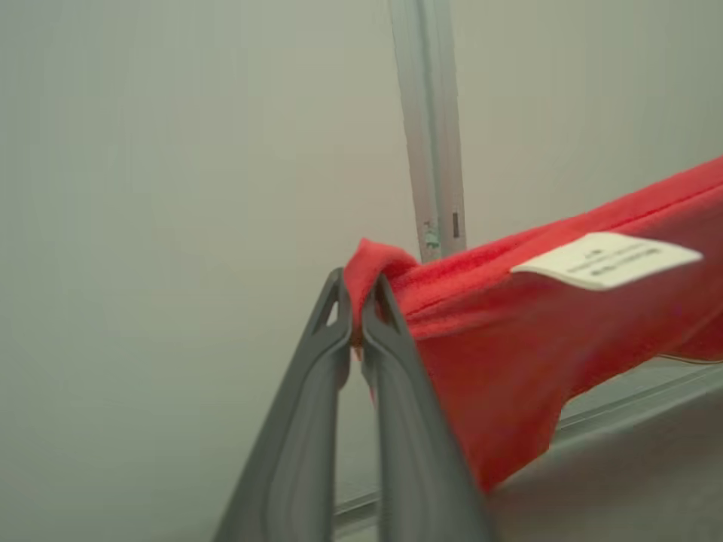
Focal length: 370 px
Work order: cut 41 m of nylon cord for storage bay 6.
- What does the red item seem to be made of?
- It seems to be made of soft fabric.
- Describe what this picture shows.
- A two-fingered gripper holds a piece of red cloth with a white label in front of a plain, pale background with a vertical strip.
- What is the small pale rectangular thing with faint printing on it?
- It looks like a tag or label sewn onto an item.
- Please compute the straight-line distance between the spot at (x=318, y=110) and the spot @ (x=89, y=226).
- About 275 mm.
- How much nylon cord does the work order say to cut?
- The work order says to cut 41 m of nylon cord.
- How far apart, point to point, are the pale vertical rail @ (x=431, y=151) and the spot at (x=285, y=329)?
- About 284 mm.
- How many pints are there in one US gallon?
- There are 8 pints in one US gallon.
